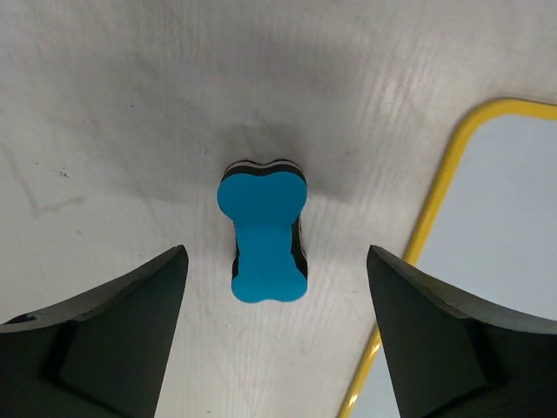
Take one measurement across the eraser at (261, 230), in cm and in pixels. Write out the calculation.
True span ≈ 7.1 cm
Opposite edges: (261, 164), (262, 300)
Span in pixels = √((262 - 261)² + (300 - 164)²) = 136 px
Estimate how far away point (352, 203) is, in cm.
17.4
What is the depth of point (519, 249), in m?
0.183
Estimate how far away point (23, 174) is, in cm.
17.2
